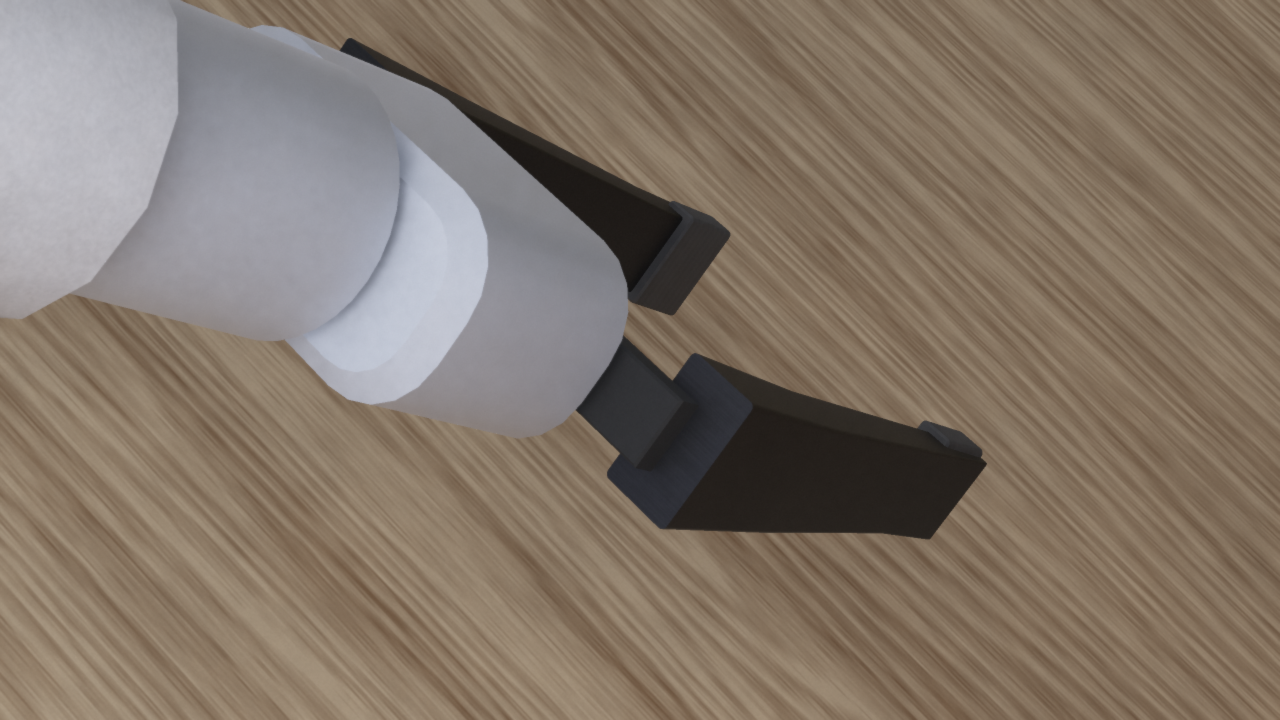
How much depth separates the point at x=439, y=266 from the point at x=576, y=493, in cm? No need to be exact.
25
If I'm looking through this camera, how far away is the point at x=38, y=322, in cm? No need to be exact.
61
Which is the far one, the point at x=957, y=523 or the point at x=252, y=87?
point at x=957, y=523
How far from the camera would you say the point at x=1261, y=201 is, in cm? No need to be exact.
75
